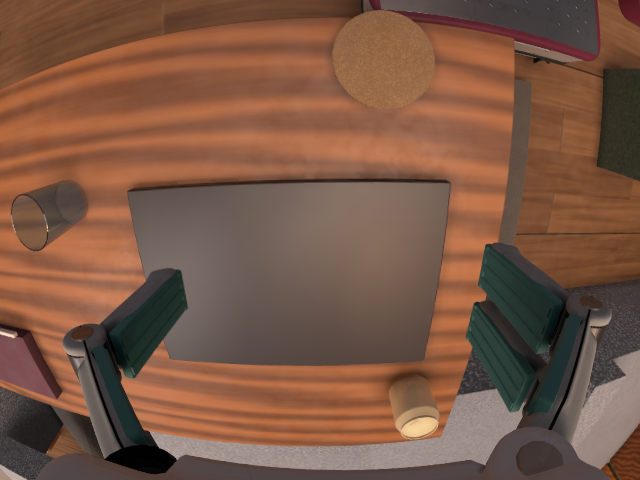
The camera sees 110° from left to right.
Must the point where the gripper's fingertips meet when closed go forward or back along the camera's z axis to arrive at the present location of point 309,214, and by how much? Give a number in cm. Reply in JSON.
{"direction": "forward", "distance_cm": 23.5}

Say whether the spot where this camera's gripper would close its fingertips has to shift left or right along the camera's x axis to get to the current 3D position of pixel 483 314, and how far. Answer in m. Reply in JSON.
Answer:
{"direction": "right", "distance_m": 0.061}

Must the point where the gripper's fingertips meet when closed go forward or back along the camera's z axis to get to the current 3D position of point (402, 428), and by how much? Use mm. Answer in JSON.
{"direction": "forward", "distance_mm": 272}

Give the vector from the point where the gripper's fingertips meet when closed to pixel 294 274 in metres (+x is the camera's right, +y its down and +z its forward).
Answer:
(-0.034, 0.020, 0.263)

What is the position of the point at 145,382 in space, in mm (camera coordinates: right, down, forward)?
(-306, 250, 492)

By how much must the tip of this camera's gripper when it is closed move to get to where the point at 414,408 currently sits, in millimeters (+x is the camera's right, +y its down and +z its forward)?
(126, 210, 276)

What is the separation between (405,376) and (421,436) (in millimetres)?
98

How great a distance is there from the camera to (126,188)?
364mm

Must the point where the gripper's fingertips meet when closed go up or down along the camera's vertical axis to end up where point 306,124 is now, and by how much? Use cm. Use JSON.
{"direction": "up", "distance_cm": 14.4}

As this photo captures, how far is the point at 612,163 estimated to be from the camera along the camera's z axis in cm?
71.1

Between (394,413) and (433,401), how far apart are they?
0.194 ft

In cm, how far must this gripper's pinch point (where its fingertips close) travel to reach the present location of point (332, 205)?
23.8

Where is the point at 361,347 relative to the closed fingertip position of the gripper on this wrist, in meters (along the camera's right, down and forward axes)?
(0.052, 0.125, 0.306)

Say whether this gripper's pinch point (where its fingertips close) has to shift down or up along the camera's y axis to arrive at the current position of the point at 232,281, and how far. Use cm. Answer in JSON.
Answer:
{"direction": "down", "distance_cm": 3.0}

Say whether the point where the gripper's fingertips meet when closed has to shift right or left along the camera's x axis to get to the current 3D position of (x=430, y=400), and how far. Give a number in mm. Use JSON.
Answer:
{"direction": "right", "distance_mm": 153}

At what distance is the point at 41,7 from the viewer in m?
0.587

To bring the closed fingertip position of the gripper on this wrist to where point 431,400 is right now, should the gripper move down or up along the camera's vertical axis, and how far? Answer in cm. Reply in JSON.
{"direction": "down", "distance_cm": 20.8}

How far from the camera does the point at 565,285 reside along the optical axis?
37.39 inches

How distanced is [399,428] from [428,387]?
0.077 meters

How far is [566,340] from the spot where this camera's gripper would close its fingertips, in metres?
0.087
